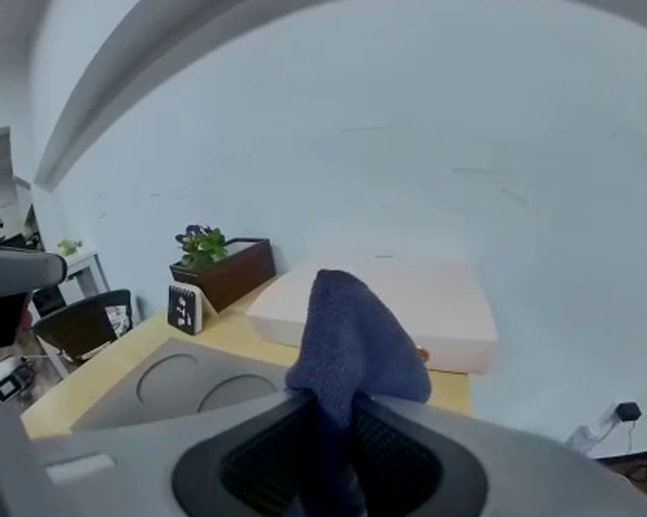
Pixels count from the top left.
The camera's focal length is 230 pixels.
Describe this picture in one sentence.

A gripper holds up a dark blue piece of fabric in front of a wooden-topped table with a pale box, a brown planter and a small black-and-white notebook-like item, against a plain wall.

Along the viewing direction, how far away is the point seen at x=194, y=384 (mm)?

218

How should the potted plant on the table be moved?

Keep it upright and hold its container.

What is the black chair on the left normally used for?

It is normally used for sitting on.

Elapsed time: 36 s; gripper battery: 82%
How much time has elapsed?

The elapsed time is 36 s.

